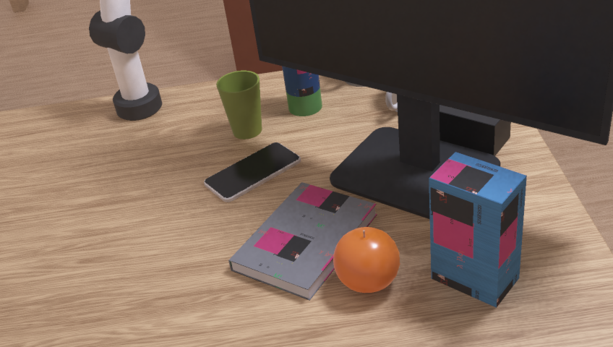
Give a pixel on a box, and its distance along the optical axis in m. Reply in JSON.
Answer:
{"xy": [476, 227], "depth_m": 0.869}

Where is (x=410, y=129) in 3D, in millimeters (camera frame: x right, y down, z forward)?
(152, -65, 1114)

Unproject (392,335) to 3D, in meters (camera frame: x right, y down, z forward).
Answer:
(0.103, 0.193, 0.908)

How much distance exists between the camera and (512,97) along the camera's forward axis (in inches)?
38.08

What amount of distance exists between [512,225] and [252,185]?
17.08 inches

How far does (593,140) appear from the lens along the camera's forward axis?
0.935 meters

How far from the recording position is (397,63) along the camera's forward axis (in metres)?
1.046

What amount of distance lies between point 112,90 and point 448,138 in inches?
76.88

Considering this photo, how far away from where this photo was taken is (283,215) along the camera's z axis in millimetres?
1079

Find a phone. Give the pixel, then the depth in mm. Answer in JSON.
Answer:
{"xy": [251, 171], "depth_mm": 1192}

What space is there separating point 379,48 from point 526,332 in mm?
424

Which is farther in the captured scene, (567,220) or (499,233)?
(567,220)

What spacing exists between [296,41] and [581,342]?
0.578 m

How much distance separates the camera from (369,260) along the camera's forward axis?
91.9 cm

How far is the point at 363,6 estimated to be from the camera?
1.025 m

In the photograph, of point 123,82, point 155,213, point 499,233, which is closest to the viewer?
point 499,233

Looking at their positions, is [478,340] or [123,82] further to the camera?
[123,82]

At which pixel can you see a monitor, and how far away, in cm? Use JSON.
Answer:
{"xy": [448, 66], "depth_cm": 99.9}

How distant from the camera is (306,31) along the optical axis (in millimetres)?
1112

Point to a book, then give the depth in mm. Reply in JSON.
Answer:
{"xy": [301, 239], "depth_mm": 1033}

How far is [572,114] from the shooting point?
0.931m
